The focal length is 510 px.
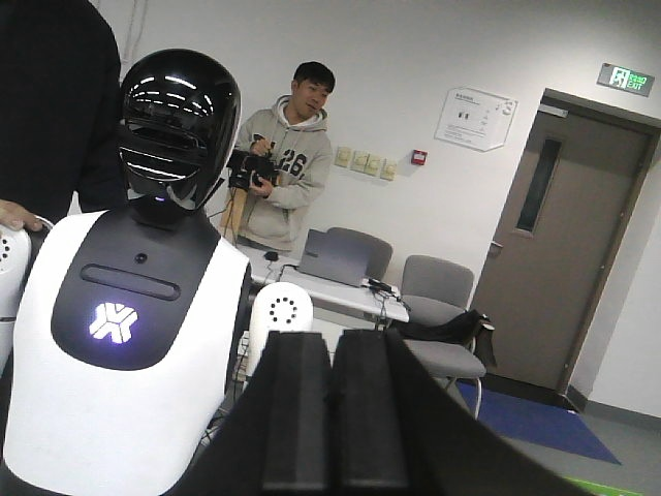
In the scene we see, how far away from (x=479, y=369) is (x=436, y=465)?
9.418ft

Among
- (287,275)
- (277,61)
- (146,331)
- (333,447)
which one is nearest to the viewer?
(333,447)

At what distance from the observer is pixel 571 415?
3.638 metres

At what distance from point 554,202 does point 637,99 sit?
86.3 cm

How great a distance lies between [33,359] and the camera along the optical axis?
2.209 feet

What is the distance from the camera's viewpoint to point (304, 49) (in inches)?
131.12

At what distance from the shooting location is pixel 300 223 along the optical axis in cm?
273.0

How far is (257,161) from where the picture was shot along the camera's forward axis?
8.039 feet

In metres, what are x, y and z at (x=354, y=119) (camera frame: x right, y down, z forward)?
(0.175, -0.756, 3.411)

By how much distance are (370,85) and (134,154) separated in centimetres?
289.0

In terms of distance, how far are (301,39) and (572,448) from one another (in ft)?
10.104

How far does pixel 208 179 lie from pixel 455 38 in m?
3.068

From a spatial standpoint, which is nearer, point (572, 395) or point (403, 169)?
point (403, 169)

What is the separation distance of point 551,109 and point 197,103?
359.4 centimetres

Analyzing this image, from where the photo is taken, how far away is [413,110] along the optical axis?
3.418 m

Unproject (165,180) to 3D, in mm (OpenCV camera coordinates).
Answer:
(-219, -70, 689)

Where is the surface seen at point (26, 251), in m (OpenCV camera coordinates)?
(-0.435, 0.028, 0.740)

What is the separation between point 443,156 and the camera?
136.71 inches

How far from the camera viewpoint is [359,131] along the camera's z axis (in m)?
3.423

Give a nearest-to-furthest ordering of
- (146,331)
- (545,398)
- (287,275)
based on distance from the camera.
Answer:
(146,331) < (287,275) < (545,398)

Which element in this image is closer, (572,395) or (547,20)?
(547,20)

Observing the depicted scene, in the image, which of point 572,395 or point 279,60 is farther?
point 572,395

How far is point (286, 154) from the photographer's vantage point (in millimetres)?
2630
